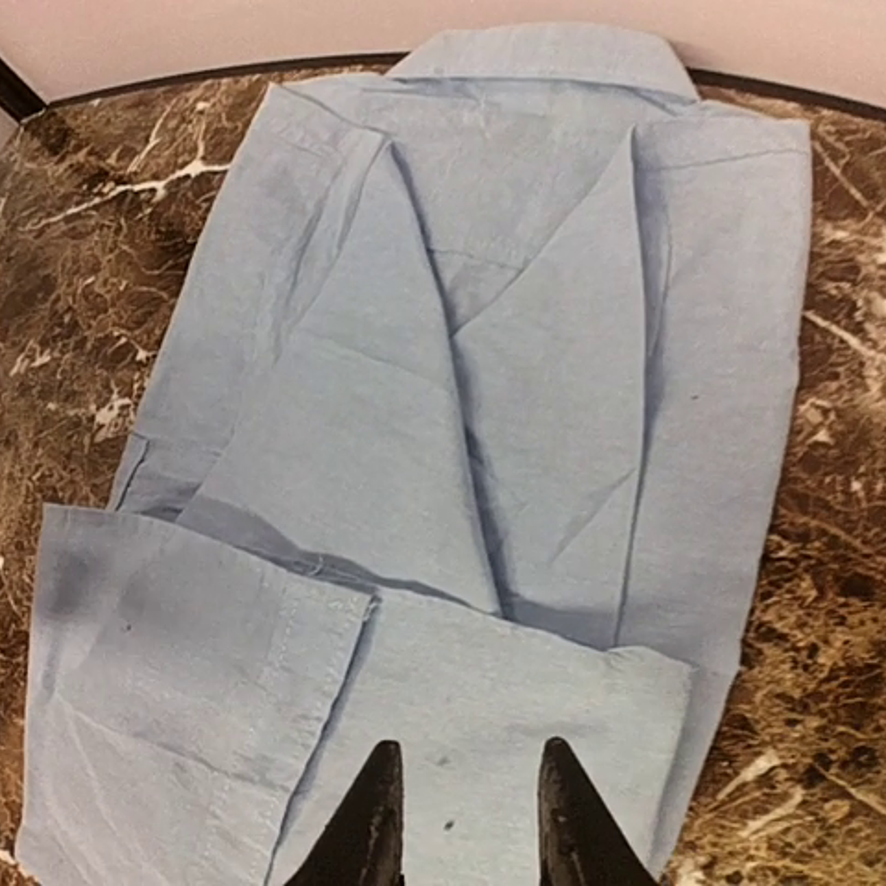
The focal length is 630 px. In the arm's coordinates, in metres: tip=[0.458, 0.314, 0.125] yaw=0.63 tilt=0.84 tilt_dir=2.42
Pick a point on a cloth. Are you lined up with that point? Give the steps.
Cloth: at (475, 379)
Going straight down, the gripper lands at: (544, 724)
Error right in the picture ~ -0.021 m
Error up in the picture ~ 0.117 m
Picture right, in the arm's axes = (cos(yaw), sin(yaw)) = (cos(0.63), sin(0.63)) = (0.808, 0.589)
Picture up, in the arm's axes = (-sin(yaw), cos(yaw)) = (-0.589, 0.808)
Move = error right * picture right + error up * picture up = -0.021 * (0.808, 0.589) + 0.117 * (-0.589, 0.808) = (-0.086, 0.082) m
Target = tip + move = (0.458, 0.314) + (-0.086, 0.082) = (0.372, 0.396) m
Length of the move = sqrt((-0.086)**2 + 0.082**2) = 0.119 m
Lined up (within 0.02 m)? 0.119 >= 0.02, so no
